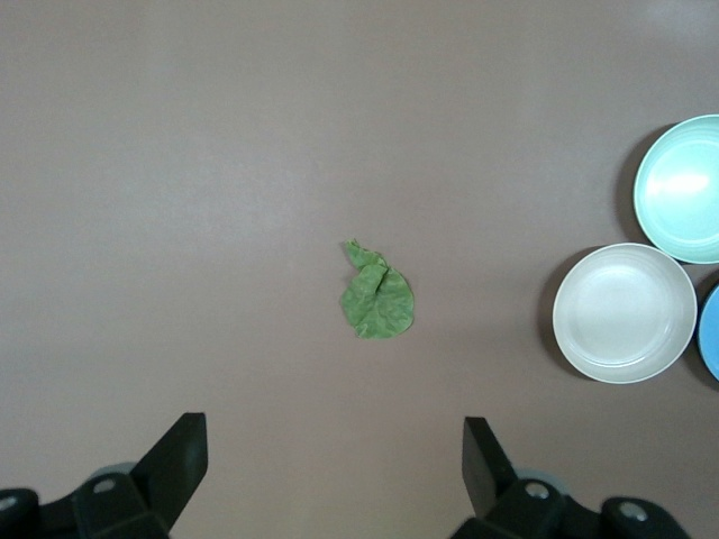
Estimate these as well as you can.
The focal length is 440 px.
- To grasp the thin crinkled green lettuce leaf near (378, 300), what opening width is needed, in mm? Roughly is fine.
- 88 mm
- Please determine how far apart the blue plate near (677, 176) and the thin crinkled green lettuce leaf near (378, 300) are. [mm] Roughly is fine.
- 447 mm
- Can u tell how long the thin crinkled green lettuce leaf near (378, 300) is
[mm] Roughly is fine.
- 124 mm
